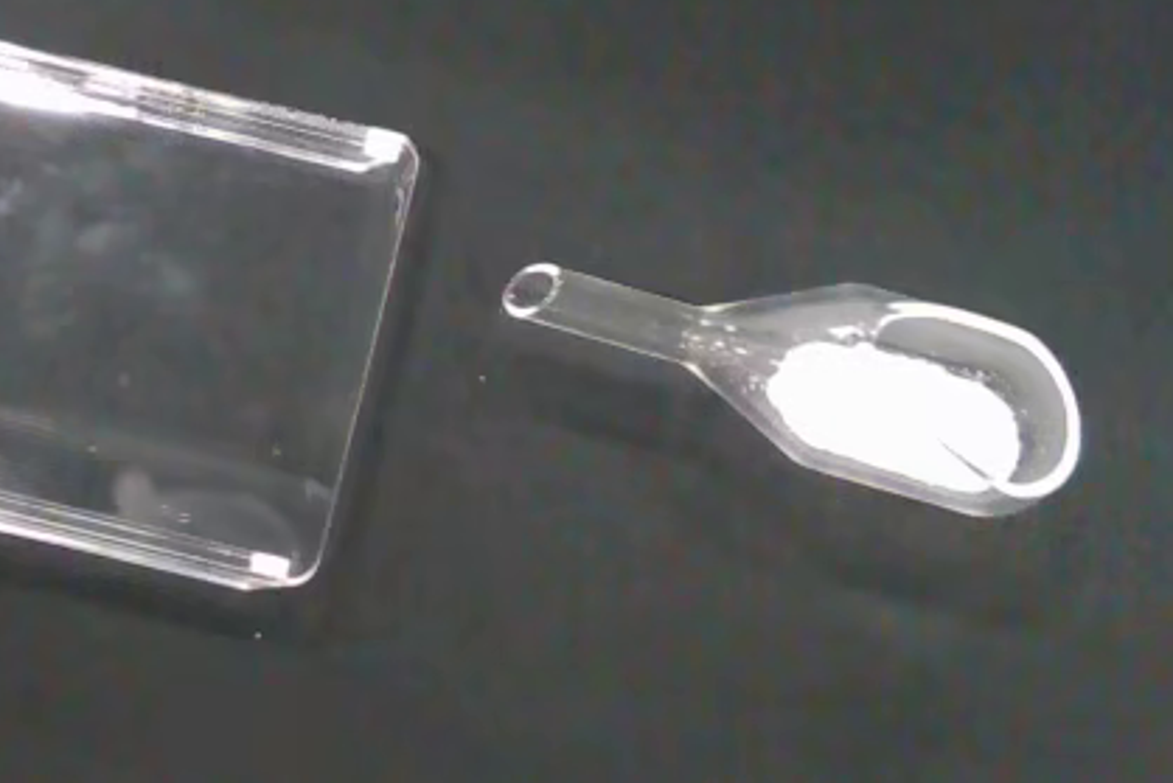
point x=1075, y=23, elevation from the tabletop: 0 mm.
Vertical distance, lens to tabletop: 295 mm.
